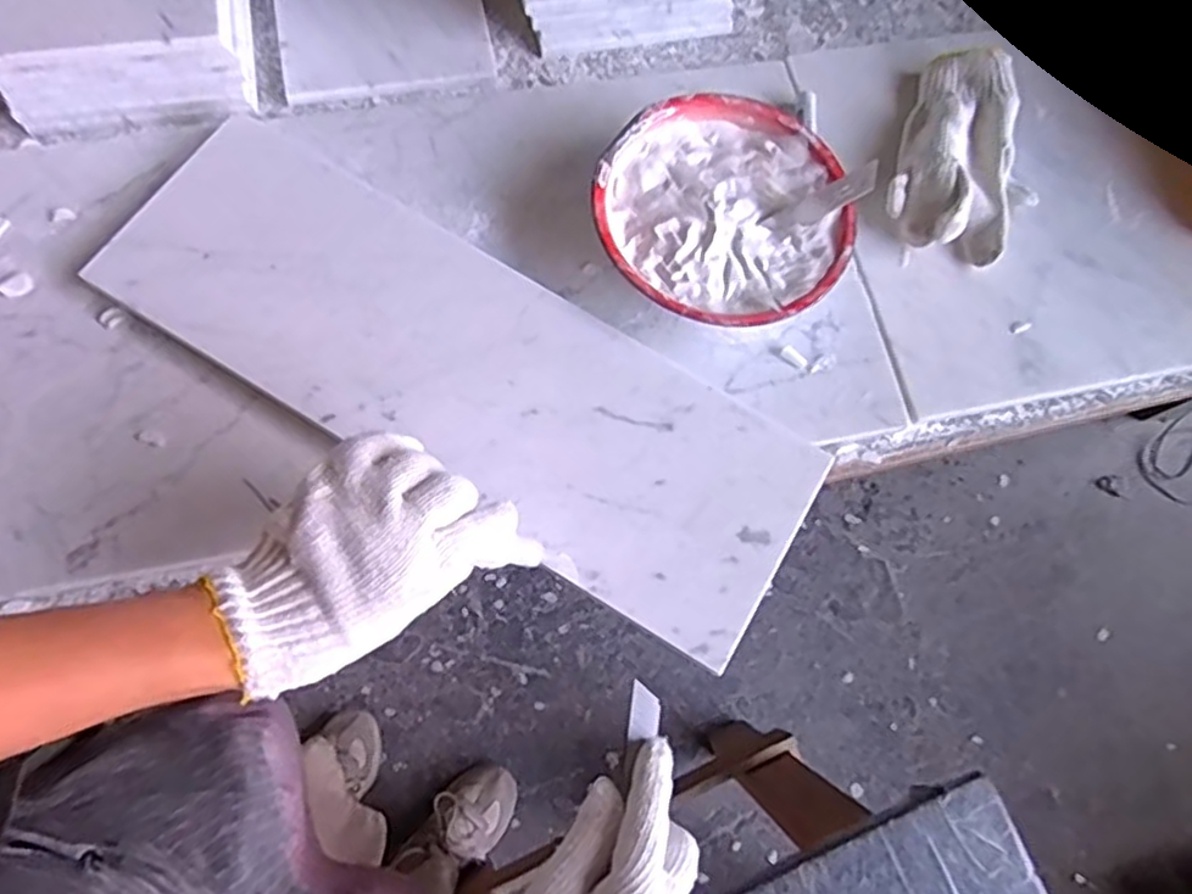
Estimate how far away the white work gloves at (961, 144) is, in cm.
58.1
